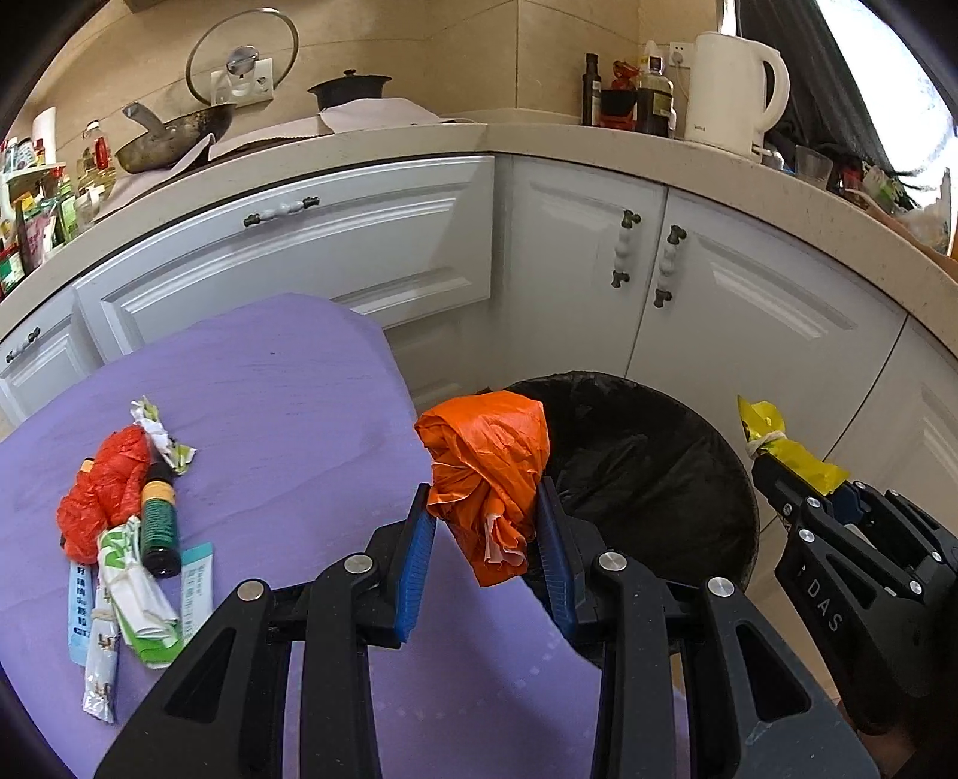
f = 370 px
**quick check: the teal tube or the black-lined trash bin closer to cam?**
The teal tube

**What does the crumpled orange bag measure lengthwise?**
Roughly 59 mm

**i wonder if the crumpled orange bag is wider than 76 mm**
No

**Need the closer of the crumpled orange bag and the yellow wrapper to the camera.**
The crumpled orange bag

**What's the length of the vector from the purple tablecloth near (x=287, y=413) to the teal tube near (x=194, y=585)?**
Roughly 121 mm

